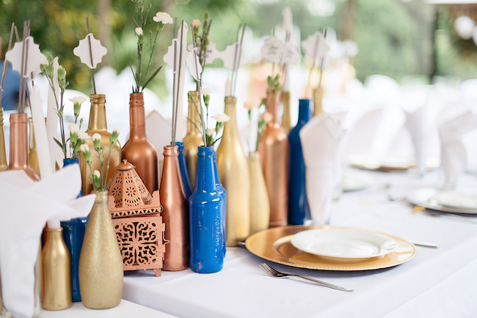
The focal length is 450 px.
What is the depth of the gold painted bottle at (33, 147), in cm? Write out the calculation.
Endpoints: (30, 117), (38, 175)
True size ≈ 9.9 cm
Size in pixels = √((38 − 30)² + (175 − 117)²) = 59 px
Distance from the camera = focal length × true size / size in pixels = 450 × 9.9 / 59 = 75.5 cm
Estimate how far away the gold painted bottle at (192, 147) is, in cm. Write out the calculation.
Endpoints: (196, 91), (192, 190)
True size ≈ 19.7 cm
Size in pixels = √((196 − 192)² + (190 − 91)²) = 99 px
Distance from the camera = focal length × true size / size in pixels = 450 × 19.7 / 99 = 89.5 cm
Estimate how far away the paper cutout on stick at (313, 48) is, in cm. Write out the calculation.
Endpoints: (309, 36), (322, 56)
True size ≈ 6.1 cm
Size in pixels = √((322 − 309)² + (56 − 36)²) = 24 px
Distance from the camera = focal length × true size / size in pixels = 450 × 6.1 / 24 = 114.4 cm
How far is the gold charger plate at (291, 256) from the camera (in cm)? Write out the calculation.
Endpoints: (245, 247), (416, 247)
True size ≈ 31.2 cm
Size in pixels = 416 − 245 = 171 px
Distance from the camera = focal length × true size / size in pixels = 450 × 31.2 / 171 = 82.1 cm
